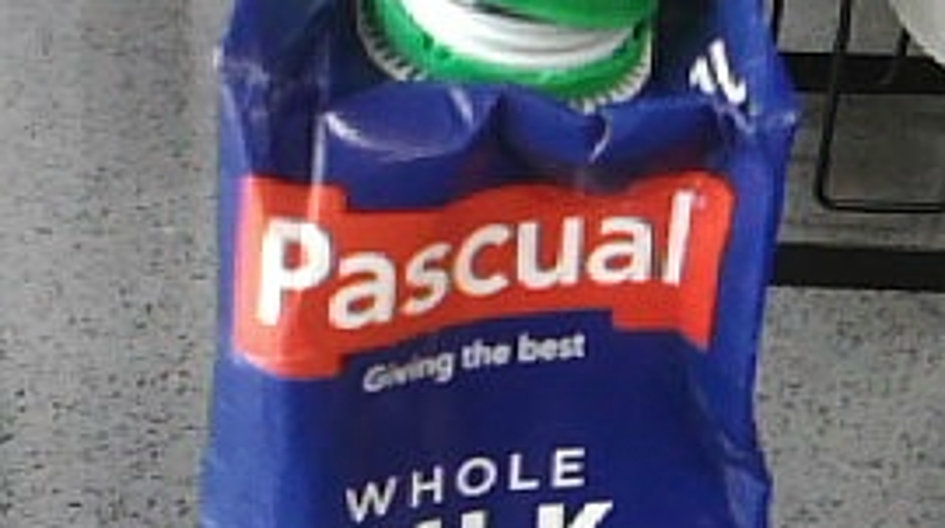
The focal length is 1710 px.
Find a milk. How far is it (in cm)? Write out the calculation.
Location: (484, 414)
Edge pixels: (214, 381), (752, 415)
Apparent size = √((752 - 214)² + (415 - 381)²) = 539 px
Actual size ≈ 5.9 cm
Distance from the camera = focal length × actual size / apparent size = 1710 × 5.9 / 539 = 18.7 cm
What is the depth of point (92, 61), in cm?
56.4
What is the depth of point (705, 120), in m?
0.169
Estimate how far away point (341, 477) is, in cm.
18.1
